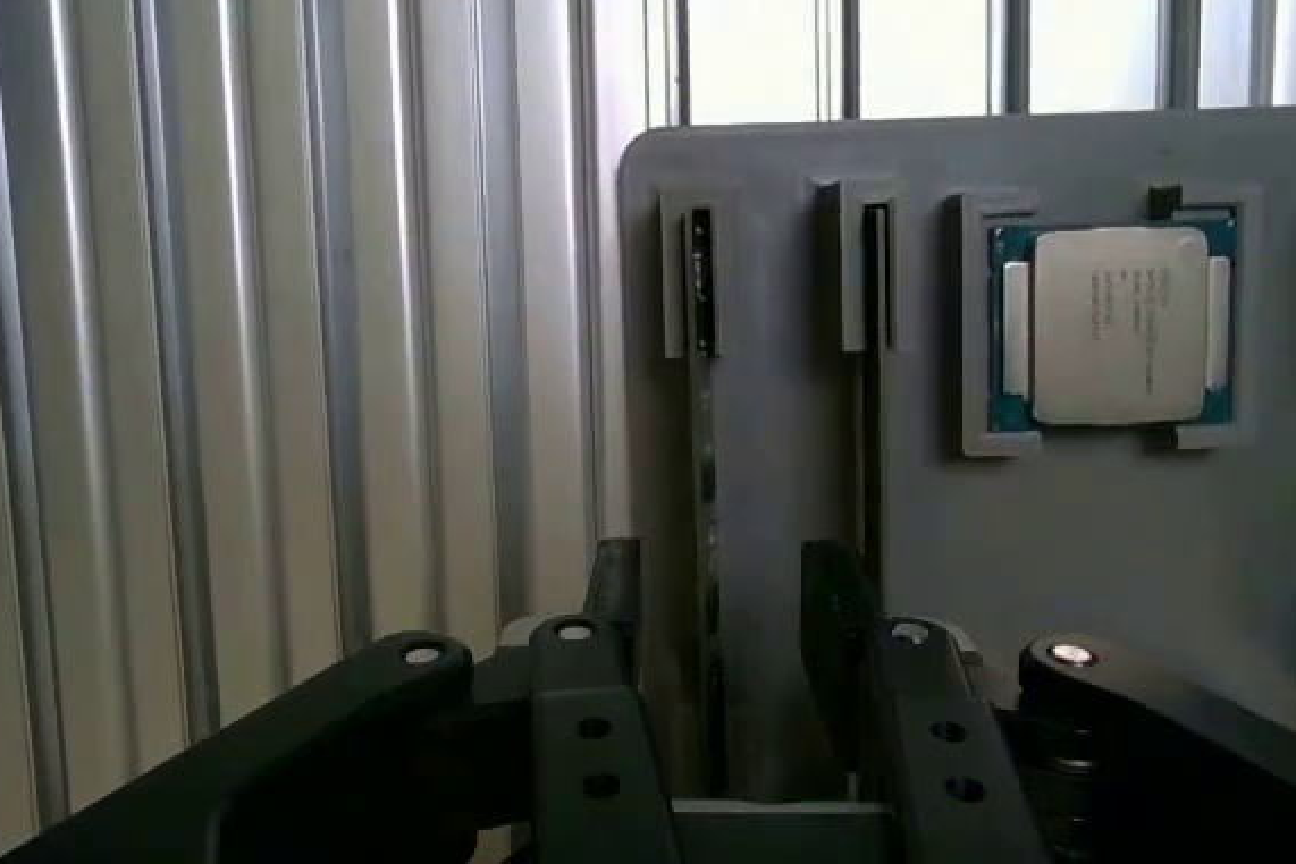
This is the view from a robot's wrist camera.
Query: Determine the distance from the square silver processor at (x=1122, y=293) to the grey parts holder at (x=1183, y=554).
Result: About 6.8 cm
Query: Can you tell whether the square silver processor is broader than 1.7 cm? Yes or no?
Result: Yes
